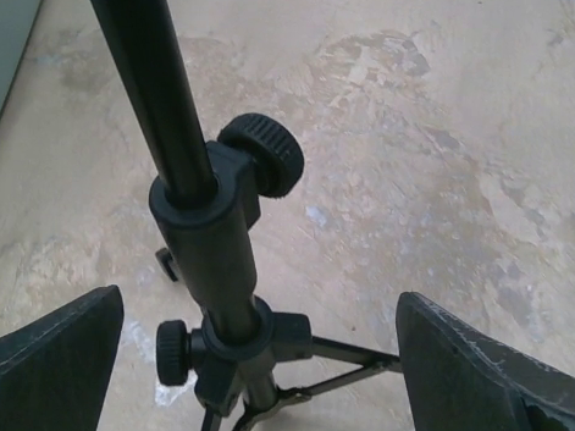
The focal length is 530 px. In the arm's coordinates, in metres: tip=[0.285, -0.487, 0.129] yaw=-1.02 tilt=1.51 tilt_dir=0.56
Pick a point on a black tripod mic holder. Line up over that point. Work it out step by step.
Black tripod mic holder: pixel (214, 180)
Going straight down, the gripper lands at: (257, 303)
Offset right in the picture ≈ -0.002 m
Offset up in the picture ≈ -0.003 m
Picture right, in the arm's axes = (cos(yaw), sin(yaw)) = (cos(-1.02), sin(-1.02)) = (0.523, -0.852)
Picture up, in the arm's axes = (-sin(yaw), cos(yaw)) = (0.852, 0.523)
Move = offset right × picture right + offset up × picture up = -0.002 × (0.523, -0.852) + (-0.003) × (0.852, 0.523) = (-0.004, 0.000) m
New position = tip + move = (0.285, -0.487) + (-0.004, 0.000) = (0.281, -0.487) m
Length of the move = √((-0.004)² + 0.000²) = 0.004 m
Lined up before moving (within 0.02 m)? 0.004 < 0.02, so yes
